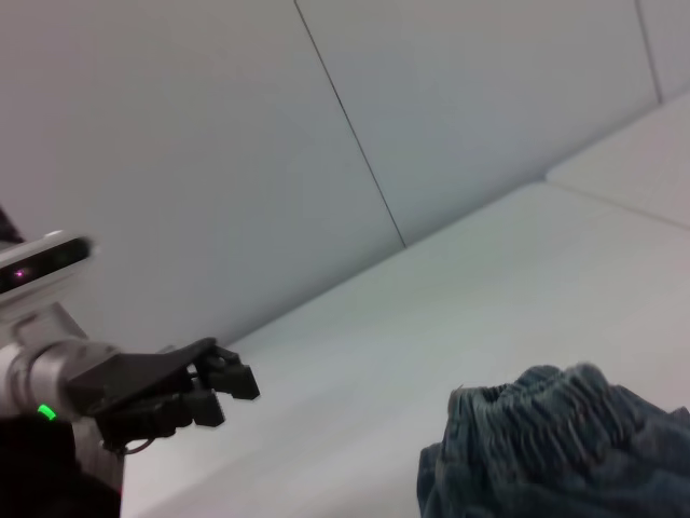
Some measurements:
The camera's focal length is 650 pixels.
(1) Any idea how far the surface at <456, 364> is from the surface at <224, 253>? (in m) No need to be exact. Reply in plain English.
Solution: The estimated distance from the surface at <224, 253> to the surface at <456, 364> is 0.35 meters.
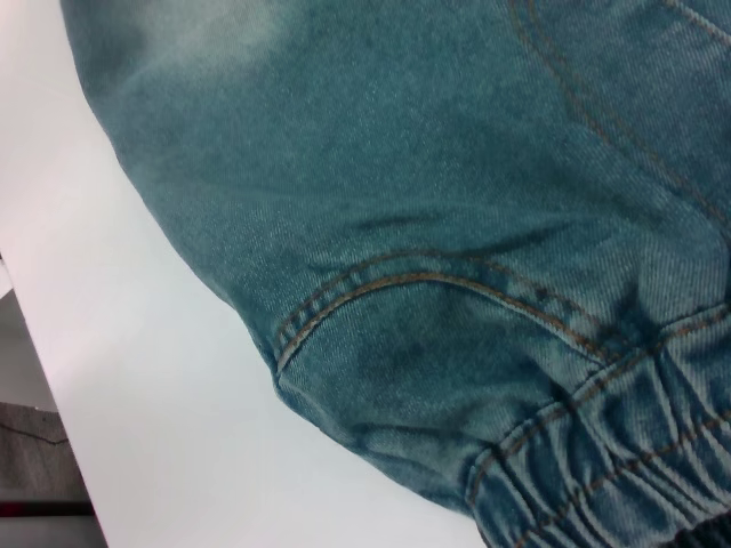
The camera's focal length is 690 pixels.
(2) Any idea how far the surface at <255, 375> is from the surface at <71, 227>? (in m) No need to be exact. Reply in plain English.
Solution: The estimated distance from the surface at <71, 227> to the surface at <255, 375> is 0.14 meters.
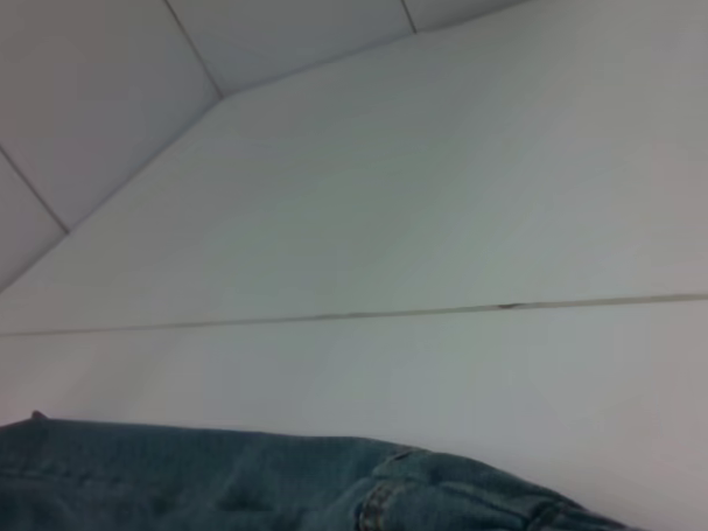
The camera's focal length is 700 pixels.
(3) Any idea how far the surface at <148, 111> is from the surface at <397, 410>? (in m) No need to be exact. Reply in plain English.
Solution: The estimated distance from the surface at <397, 410> to the surface at <148, 111> is 0.83 meters.
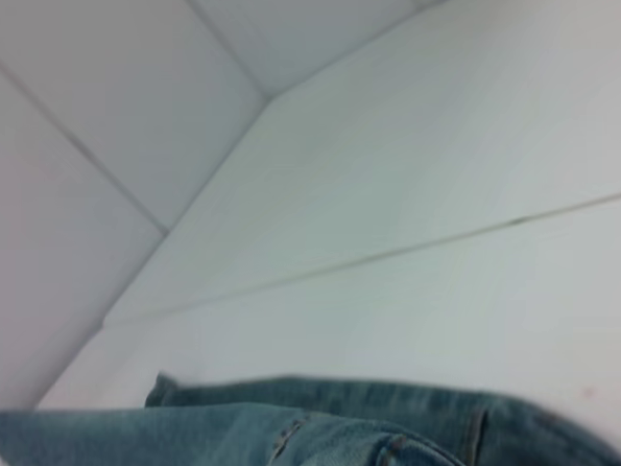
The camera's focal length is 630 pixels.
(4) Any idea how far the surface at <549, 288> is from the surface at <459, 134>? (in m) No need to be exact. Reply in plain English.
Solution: The estimated distance from the surface at <459, 134> to the surface at <549, 288> is 0.27 meters.
